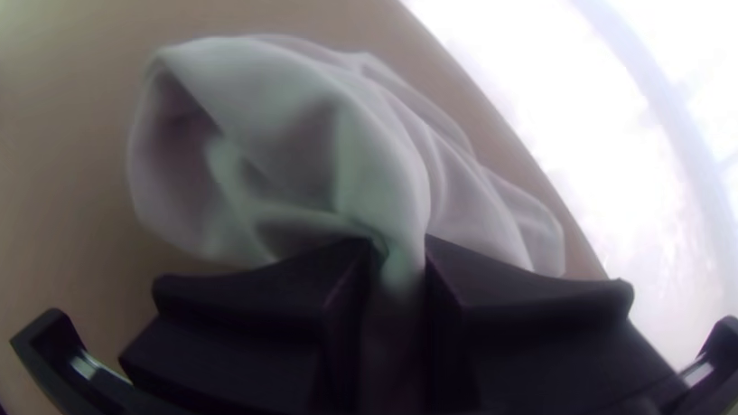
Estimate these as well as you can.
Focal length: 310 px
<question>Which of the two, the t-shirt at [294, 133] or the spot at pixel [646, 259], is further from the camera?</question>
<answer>The spot at pixel [646, 259]</answer>
